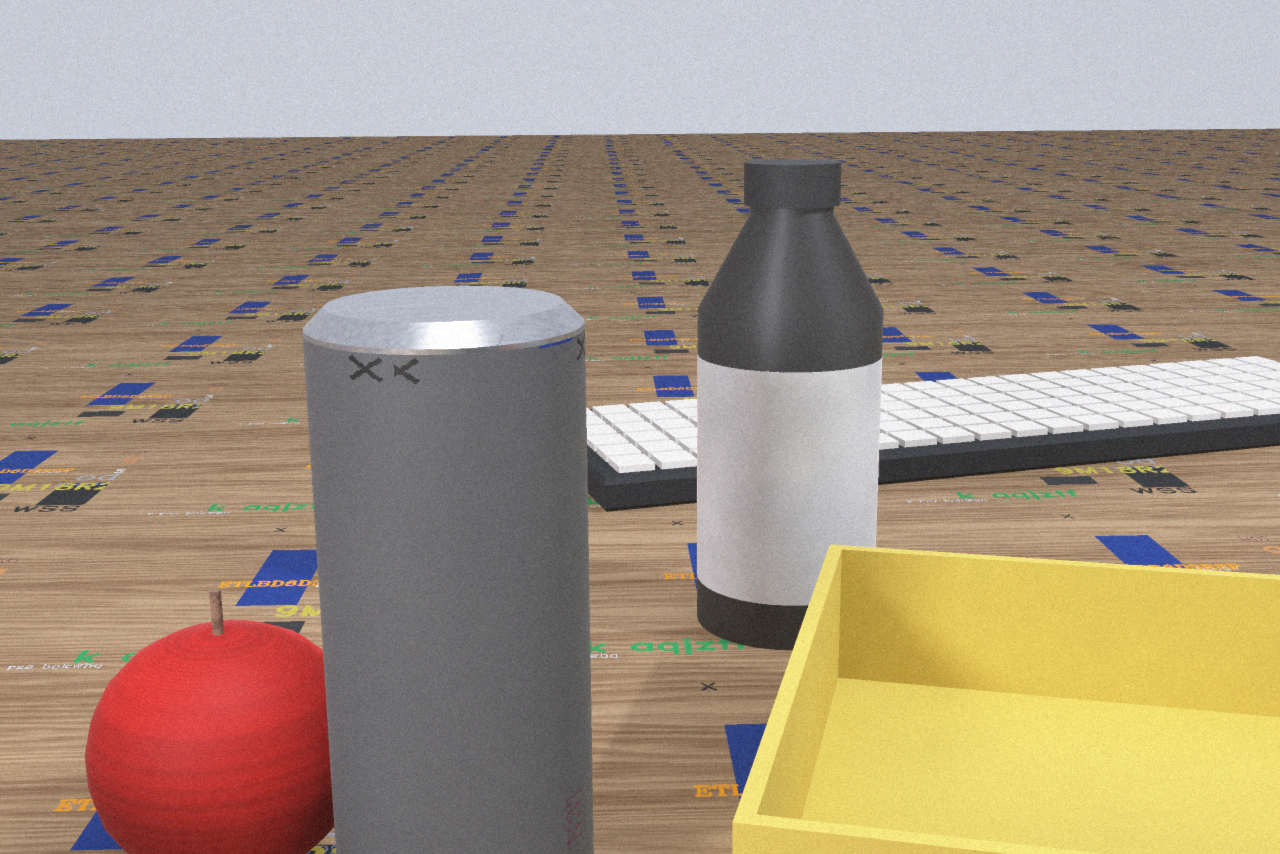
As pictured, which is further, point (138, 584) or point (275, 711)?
point (138, 584)

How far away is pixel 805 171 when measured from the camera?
42.6 centimetres

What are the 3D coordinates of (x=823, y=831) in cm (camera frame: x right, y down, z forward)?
(3.3, 7.3, 25.7)

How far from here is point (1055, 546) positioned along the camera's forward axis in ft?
1.784

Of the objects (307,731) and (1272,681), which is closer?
(307,731)

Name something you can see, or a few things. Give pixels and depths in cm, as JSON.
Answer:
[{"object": "bottle", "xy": [784, 406], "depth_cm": 42.9}]

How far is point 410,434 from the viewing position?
0.249 metres

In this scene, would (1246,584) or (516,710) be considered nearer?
(516,710)

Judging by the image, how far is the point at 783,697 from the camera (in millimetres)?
312

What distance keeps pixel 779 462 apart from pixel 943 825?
0.131 metres

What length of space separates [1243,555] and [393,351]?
397 mm

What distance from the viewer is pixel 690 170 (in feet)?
9.010

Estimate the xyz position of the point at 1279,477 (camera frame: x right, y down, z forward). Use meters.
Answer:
(0.285, 0.023, 0.634)

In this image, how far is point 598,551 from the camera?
542 millimetres

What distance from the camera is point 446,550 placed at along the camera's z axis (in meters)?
0.254

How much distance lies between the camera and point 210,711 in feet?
0.975

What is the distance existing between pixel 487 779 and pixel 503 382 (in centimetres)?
7.5

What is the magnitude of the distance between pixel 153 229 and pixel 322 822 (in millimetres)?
1545
